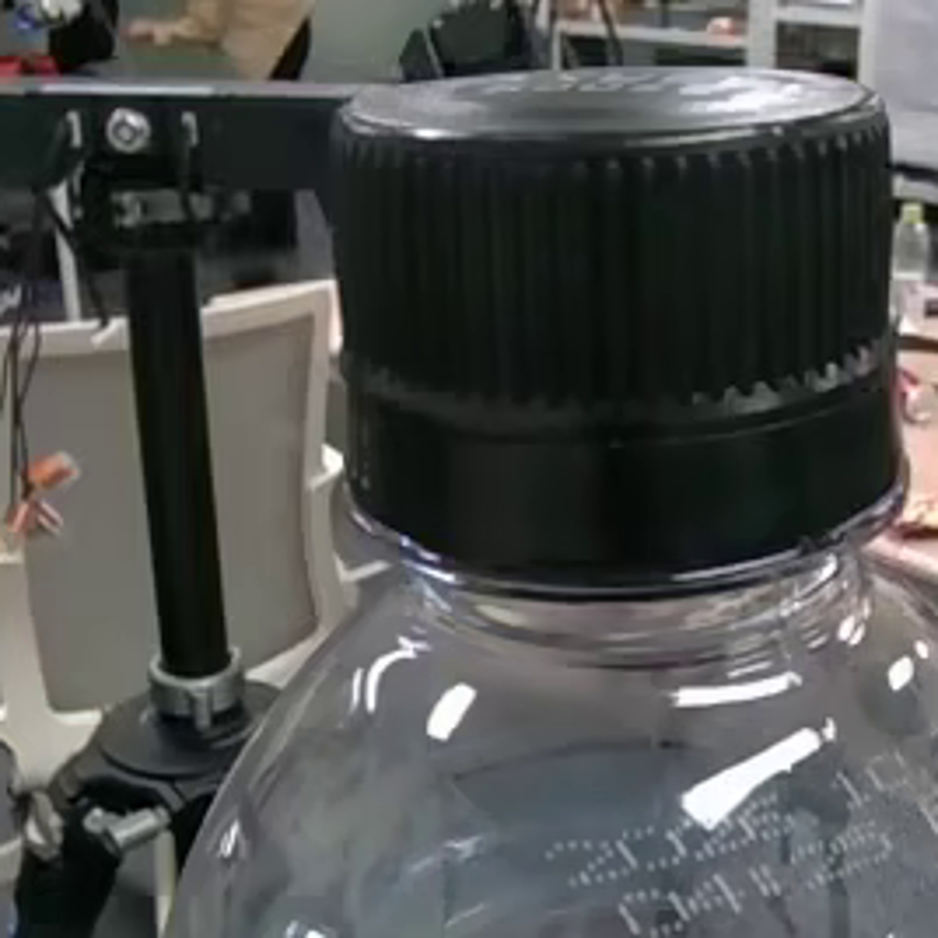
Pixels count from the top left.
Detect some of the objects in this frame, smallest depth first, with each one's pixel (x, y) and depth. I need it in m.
1. clear water bottle: [904, 306], 2.254 m
2. white shelf: [827, 19], 6.935 m
3. white shelf: [701, 40], 7.349 m

